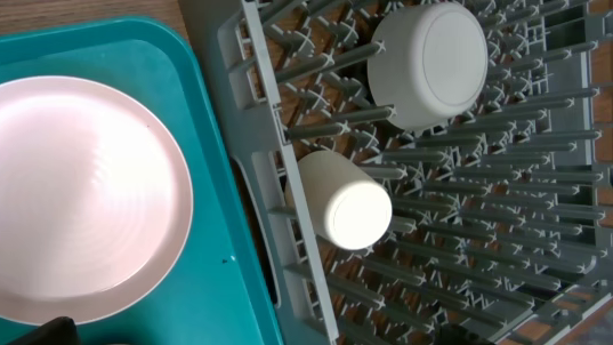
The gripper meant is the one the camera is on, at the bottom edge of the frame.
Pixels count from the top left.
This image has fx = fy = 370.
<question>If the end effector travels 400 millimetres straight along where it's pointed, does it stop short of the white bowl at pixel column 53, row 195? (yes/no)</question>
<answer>no</answer>
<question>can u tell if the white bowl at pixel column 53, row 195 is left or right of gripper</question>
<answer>left</answer>
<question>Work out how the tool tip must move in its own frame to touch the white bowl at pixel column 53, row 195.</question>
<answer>left: 158 millimetres; down: 46 millimetres; forward: 189 millimetres</answer>
